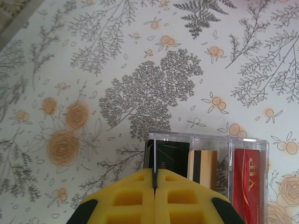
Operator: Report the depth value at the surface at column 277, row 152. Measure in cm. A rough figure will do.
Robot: 19 centimeters
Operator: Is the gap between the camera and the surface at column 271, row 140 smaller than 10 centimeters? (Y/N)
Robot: N
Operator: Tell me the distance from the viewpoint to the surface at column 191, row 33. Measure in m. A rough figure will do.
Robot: 0.22 meters
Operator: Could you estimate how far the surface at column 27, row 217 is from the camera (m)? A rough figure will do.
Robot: 0.21 meters
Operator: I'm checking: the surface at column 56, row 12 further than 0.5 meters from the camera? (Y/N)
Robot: N
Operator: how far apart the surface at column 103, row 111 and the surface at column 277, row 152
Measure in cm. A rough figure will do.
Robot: 20 centimeters
